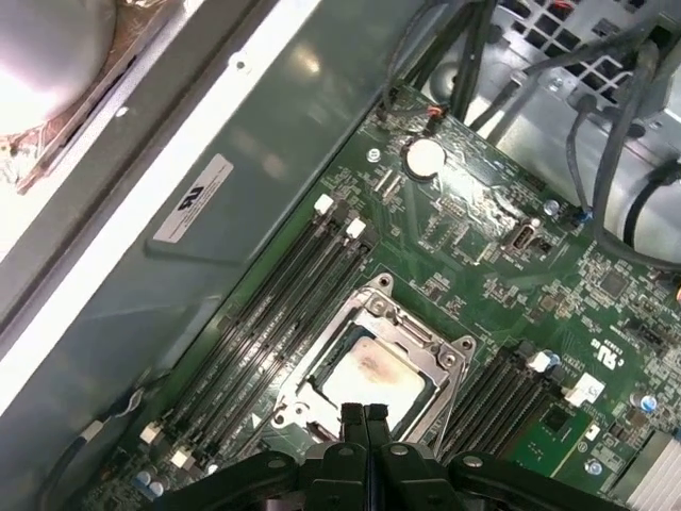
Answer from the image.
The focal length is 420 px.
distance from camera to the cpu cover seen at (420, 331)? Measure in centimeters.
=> Around 22.2 cm.
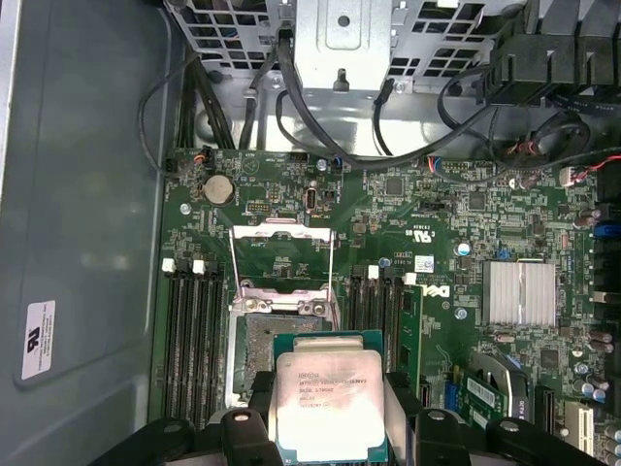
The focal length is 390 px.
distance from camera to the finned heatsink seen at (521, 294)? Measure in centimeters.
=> Around 25.1 cm.
